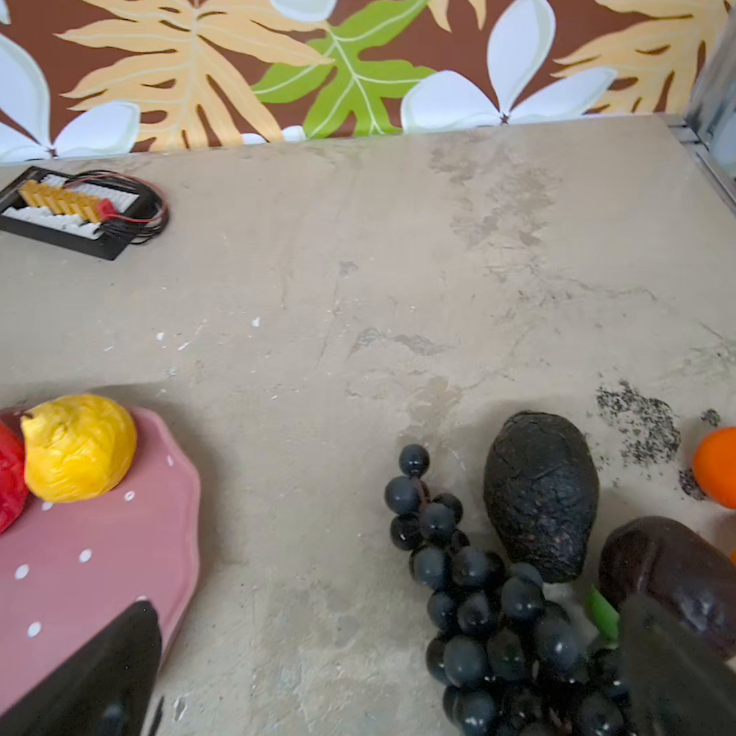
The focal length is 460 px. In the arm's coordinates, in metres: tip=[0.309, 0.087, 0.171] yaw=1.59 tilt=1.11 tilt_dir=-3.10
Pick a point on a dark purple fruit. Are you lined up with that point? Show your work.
Dark purple fruit: pixel (411, 459)
Going straight down, the gripper lands at: (400, 691)
Gap right in the image ≈ 0.008 m
Gap up in the image ≈ 0.101 m
Image right, in the arm's axes = (cos(yaw), sin(yaw)) = (cos(1.59), sin(1.59)) = (-0.019, 1.000)
Image up, in the arm's axes = (-sin(yaw), cos(yaw)) = (-1.000, -0.019)
Move = gap right · image right + gap up · image up = 0.008 · (-0.019, 1.000) + 0.101 · (-1.000, -0.019) = (-0.101, 0.006) m
Goal = tip + move = (0.309, 0.087) + (-0.101, 0.006) = (0.208, 0.093) m
Distance to move = √((-0.101)² + 0.006²) = 0.101 m
Lined up (within 0.02 m)? 0.101 ≥ 0.02, so no
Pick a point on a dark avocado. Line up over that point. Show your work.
Dark avocado: pixel (539, 476)
Going straight down, the gripper lands at: (400, 691)
Gap right in the image ≈ 0.070 m
Gap up in the image ≈ 0.078 m
Image right, in the arm's axes = (cos(yaw), sin(yaw)) = (cos(1.59), sin(1.59)) = (-0.019, 1.000)
Image up, in the arm's axes = (-sin(yaw), cos(yaw)) = (-1.000, -0.019)
Move = gap right · image right + gap up · image up = 0.070 · (-0.019, 1.000) + 0.078 · (-1.000, -0.019) = (-0.079, 0.069) m
Goal = tip + move = (0.309, 0.087) + (-0.079, 0.069) = (0.230, 0.156) m
Distance to move = √((-0.079)² + 0.069²) = 0.105 m
Lined up already (within 0.02 m)? 0.105 ≥ 0.02, so no
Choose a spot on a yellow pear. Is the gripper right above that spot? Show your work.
Yellow pear: pixel (80, 433)
Going straight down, the gripper lands at: (400, 691)
Gap right in the image ≈ -0.165 m
Gap up in the image ≈ 0.100 m
Image right, in the arm's axes = (cos(yaw), sin(yaw)) = (cos(1.59), sin(1.59)) = (-0.019, 1.000)
Image up, in the arm's axes = (-sin(yaw), cos(yaw)) = (-1.000, -0.019)
Move = gap right · image right + gap up · image up = -0.165 · (-0.019, 1.000) + 0.100 · (-1.000, -0.019) = (-0.097, -0.167) m
Goal = tip + move = (0.309, 0.087) + (-0.097, -0.167) = (0.212, -0.080) m
Distance to move = √((-0.097)² + (-0.167)²) = 0.193 m
Lined up (within 0.02 m)? 0.193 ≥ 0.02, so no
